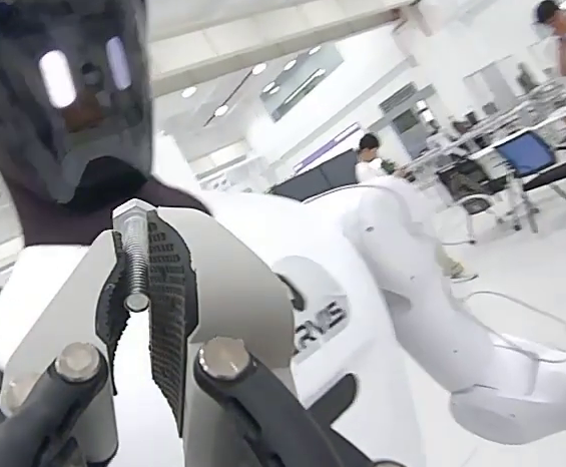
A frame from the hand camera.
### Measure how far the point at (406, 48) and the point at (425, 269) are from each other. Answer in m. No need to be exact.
7.27 meters

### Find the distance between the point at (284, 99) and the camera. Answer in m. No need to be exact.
6.67 meters

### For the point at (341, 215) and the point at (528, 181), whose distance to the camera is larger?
the point at (528, 181)

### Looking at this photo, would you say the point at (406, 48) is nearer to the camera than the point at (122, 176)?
no

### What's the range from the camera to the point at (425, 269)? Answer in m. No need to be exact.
0.51 meters

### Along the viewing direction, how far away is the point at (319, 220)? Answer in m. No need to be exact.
0.40 meters

